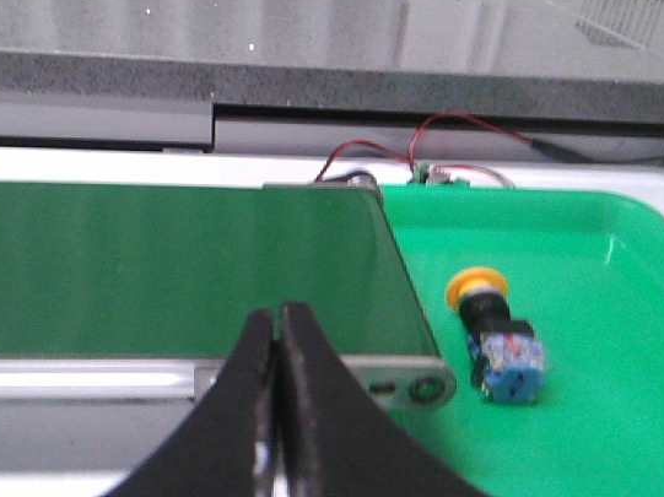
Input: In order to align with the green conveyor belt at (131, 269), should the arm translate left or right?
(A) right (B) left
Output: (B) left
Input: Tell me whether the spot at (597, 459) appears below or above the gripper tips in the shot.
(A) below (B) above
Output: (A) below
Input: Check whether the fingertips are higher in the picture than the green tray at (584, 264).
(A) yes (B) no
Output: (B) no
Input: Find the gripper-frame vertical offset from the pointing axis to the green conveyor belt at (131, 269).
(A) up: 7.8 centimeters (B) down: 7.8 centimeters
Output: (B) down: 7.8 centimeters
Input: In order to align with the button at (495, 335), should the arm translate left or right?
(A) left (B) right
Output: (B) right
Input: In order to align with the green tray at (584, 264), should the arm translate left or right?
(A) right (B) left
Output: (A) right
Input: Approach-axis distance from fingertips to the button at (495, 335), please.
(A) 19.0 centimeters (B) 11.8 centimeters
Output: (A) 19.0 centimeters
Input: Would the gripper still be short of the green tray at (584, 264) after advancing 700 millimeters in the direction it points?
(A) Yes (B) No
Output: (B) No
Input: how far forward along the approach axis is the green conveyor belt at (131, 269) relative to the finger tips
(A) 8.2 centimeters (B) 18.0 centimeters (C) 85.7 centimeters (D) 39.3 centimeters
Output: (B) 18.0 centimeters
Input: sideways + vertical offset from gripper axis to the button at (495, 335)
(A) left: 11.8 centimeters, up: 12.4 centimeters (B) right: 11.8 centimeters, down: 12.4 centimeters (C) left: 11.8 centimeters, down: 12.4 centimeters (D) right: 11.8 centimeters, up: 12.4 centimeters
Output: (B) right: 11.8 centimeters, down: 12.4 centimeters
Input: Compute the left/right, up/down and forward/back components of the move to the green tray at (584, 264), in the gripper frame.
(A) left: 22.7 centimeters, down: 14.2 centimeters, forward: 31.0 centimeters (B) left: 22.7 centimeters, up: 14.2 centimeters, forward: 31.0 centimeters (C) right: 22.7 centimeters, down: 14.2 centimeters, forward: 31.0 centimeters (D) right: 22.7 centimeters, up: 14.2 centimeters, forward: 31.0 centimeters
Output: (C) right: 22.7 centimeters, down: 14.2 centimeters, forward: 31.0 centimeters
